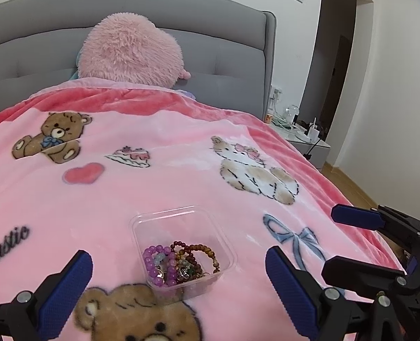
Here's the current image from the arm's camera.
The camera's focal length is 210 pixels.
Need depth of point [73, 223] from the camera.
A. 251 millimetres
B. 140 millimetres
A
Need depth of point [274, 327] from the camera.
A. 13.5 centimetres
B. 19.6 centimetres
B
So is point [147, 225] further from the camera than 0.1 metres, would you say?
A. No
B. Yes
B
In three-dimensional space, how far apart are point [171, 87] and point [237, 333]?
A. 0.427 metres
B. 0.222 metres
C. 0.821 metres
C
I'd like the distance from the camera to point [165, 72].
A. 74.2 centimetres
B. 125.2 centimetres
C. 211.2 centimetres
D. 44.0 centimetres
A
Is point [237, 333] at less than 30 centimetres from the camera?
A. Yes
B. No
A
